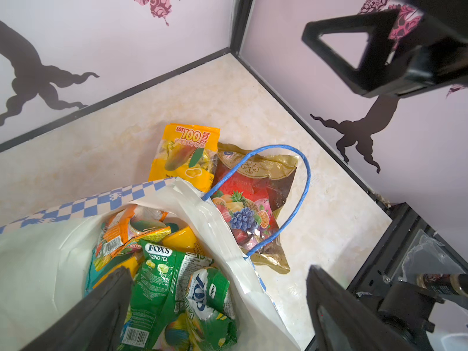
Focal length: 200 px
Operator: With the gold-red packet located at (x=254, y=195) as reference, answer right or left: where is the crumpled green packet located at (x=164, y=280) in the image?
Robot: left
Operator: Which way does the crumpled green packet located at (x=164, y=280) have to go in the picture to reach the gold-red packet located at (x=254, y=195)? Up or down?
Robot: up
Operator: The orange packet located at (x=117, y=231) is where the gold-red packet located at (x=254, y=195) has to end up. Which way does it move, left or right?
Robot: left
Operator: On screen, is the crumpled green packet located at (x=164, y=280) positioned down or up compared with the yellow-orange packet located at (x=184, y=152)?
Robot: down
